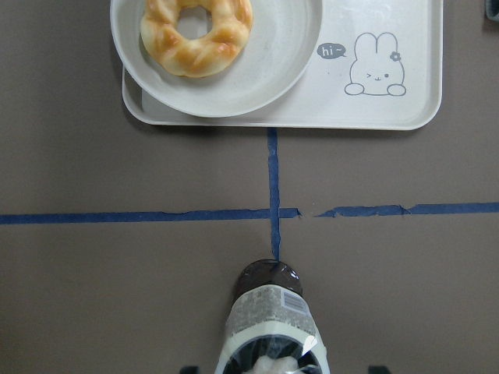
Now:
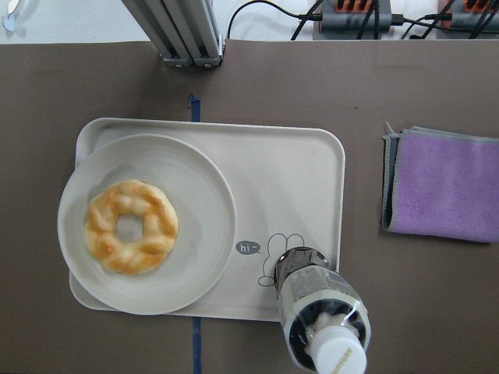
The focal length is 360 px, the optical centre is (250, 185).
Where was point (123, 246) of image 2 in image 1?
[188, 40]
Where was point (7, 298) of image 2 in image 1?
[48, 124]
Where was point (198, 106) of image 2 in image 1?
out of view
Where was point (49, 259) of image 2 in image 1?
[97, 76]
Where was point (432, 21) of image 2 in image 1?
out of view
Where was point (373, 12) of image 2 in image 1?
out of view
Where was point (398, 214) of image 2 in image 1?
out of view
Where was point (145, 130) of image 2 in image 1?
out of view
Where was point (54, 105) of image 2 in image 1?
out of view
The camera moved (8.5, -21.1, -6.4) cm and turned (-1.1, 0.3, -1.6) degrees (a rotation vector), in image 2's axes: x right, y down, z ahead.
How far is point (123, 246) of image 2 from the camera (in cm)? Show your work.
In image 1: (188, 40)
Lens distortion: small
Without the rotation = (188, 40) rotated by (1.1, -0.3, 1.6) degrees = (190, 30)
Disparity in y = 30 - 246 = -216 px
Pixels from centre = 30 - 185 = -155 px
Depth = (focal length * move down - pixels from centre * move ahead) / disparity = (360 * (-21.1) - (-155) * (-6.4)) / (-216) = (-7596 - 992) / (-216) = -8588 / (-216) = 39.8 cm
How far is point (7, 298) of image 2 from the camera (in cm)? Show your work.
In image 1: (48, 124)
Lens distortion: small
Without the rotation = (48, 124) rotated by (1.1, -0.3, 1.6) degrees = (47, 111)
Disparity in y = 111 - 298 = -187 px
Pixels from centre = 111 - 185 = -74 px
Depth = (focal length * move down - pixels from centre * move ahead) / disparity = (360 * (-21.1) - (-74) * (-6.4)) / (-187) = (-7596 - 473.6) / (-187) = -8069.6 / (-187) = 43.2 cm
